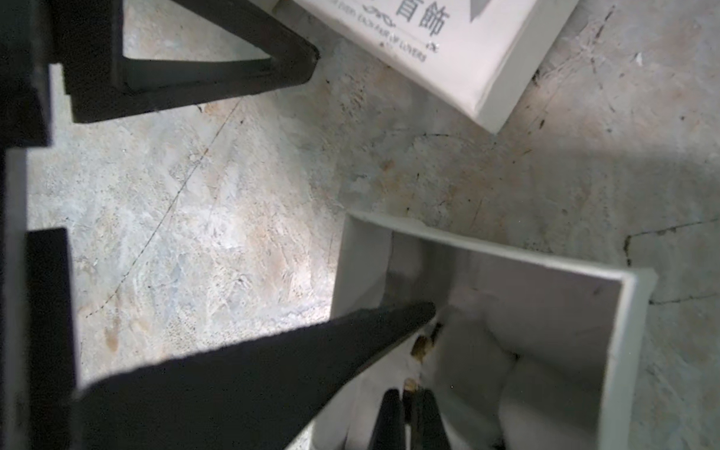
depth at the surface at [395, 185] - 14.1 cm
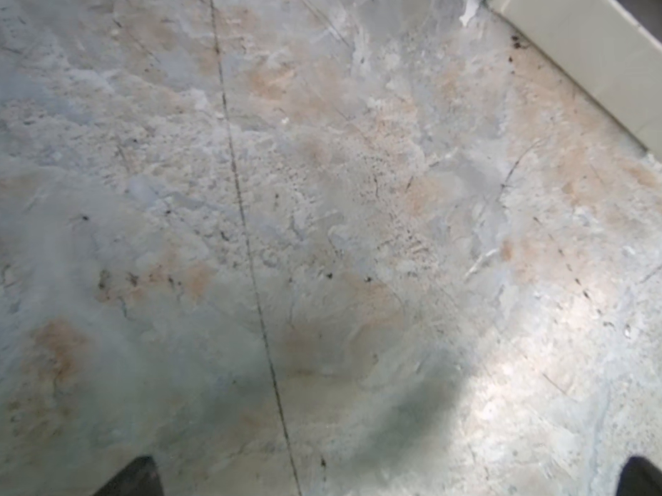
depth at the surface at [86, 137] - 12.2 cm
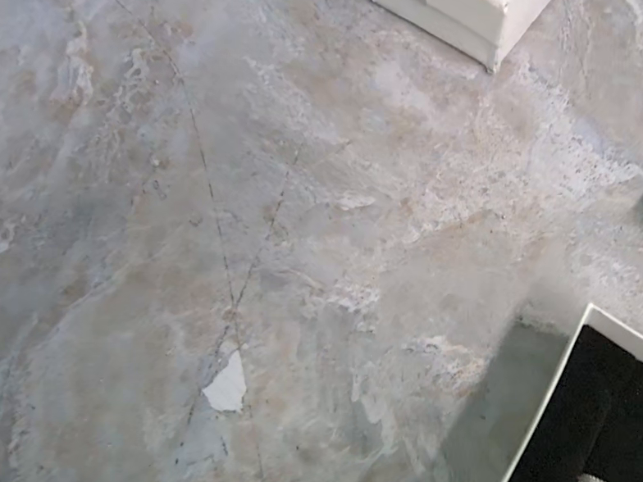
depth at the surface at [289, 387] - 21.7 cm
